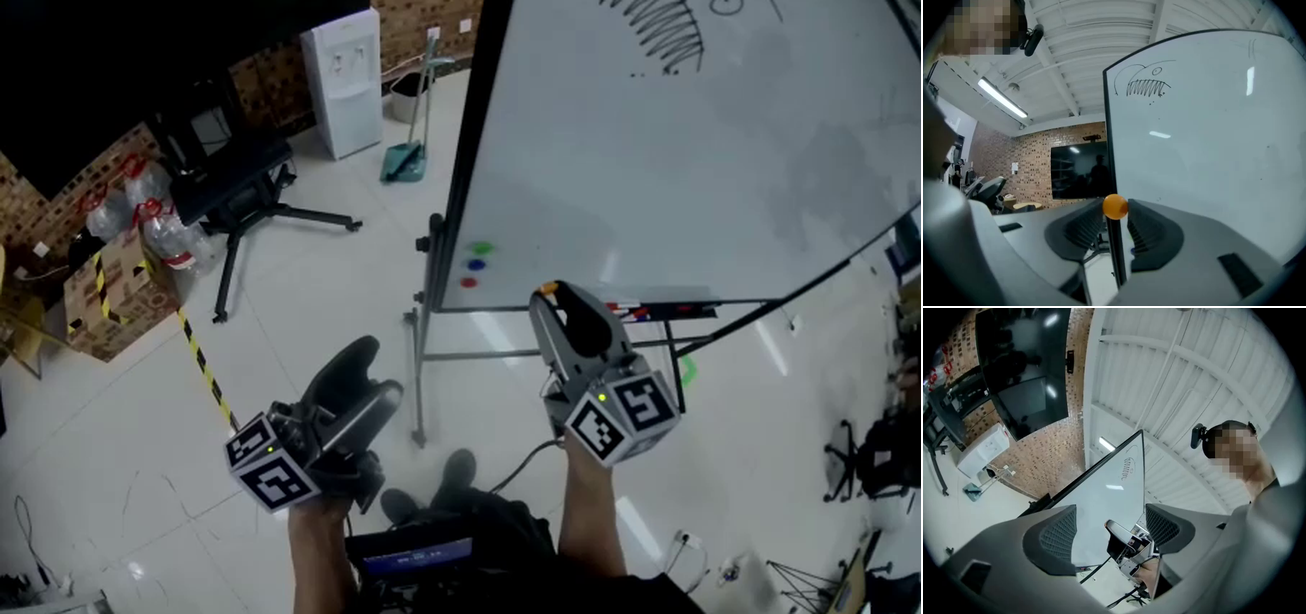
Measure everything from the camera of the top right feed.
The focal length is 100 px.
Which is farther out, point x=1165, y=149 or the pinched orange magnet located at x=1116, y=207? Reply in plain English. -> Comparing how far point x=1165, y=149 and the pinched orange magnet located at x=1116, y=207 are from the camera, the farther is point x=1165, y=149.
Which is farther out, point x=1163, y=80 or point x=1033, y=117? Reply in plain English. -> Comparing how far point x=1163, y=80 and point x=1033, y=117 are from the camera, the farther is point x=1033, y=117.
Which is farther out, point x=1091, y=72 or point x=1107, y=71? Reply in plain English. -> Comparing how far point x=1091, y=72 and point x=1107, y=71 are from the camera, the farther is point x=1091, y=72.
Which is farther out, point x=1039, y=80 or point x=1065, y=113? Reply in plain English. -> Comparing how far point x=1039, y=80 and point x=1065, y=113 are from the camera, the farther is point x=1065, y=113.
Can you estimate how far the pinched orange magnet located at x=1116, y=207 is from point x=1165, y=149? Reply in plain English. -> Between point x=1165, y=149 and the pinched orange magnet located at x=1116, y=207, the distance is 158 mm.
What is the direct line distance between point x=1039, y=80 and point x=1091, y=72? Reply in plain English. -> The segment joining point x=1039, y=80 and point x=1091, y=72 has a length of 964 mm.
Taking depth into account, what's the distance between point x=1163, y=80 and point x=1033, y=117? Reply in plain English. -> In the real scene, point x=1163, y=80 and point x=1033, y=117 are separated by 3240 mm, point to point.
